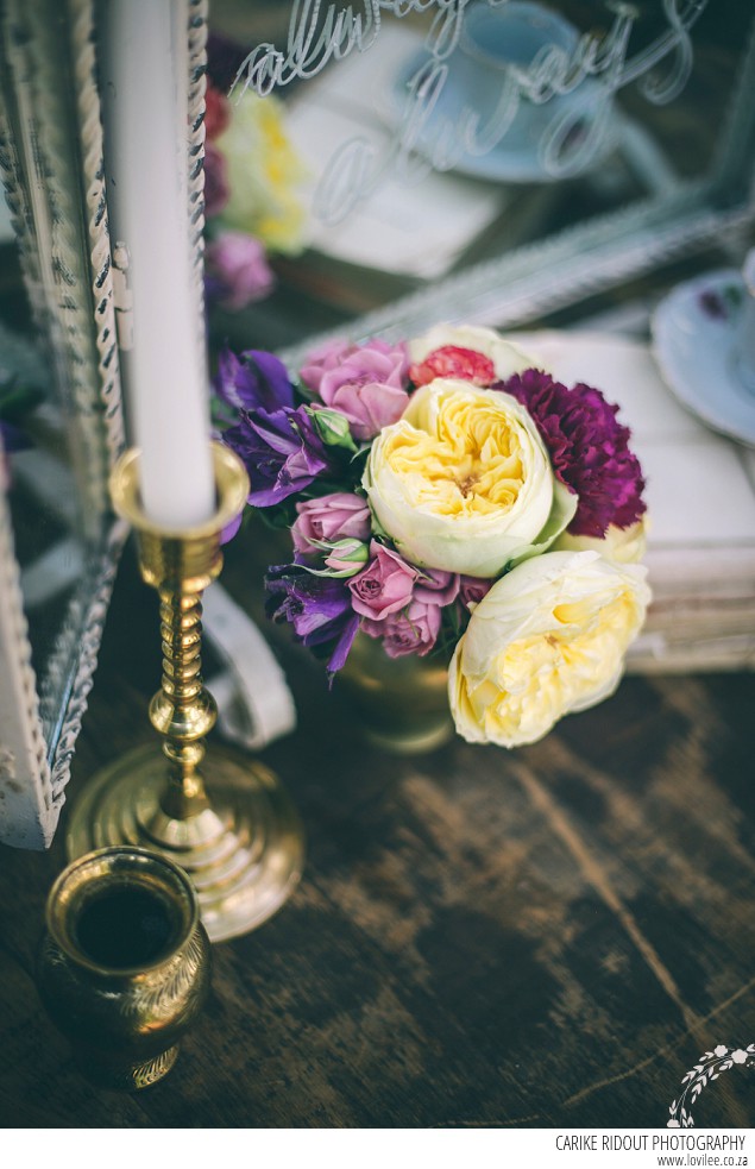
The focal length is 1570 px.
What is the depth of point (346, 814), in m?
0.699
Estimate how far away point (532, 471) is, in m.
0.565
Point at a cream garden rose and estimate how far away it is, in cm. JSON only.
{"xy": [465, 481], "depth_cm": 58.2}
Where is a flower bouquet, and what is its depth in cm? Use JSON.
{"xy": [447, 519], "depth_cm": 55.7}
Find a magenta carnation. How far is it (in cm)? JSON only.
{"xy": [584, 450], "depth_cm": 58.0}
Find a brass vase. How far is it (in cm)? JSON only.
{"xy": [123, 965], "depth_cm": 56.5}
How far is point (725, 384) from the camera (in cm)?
77.1
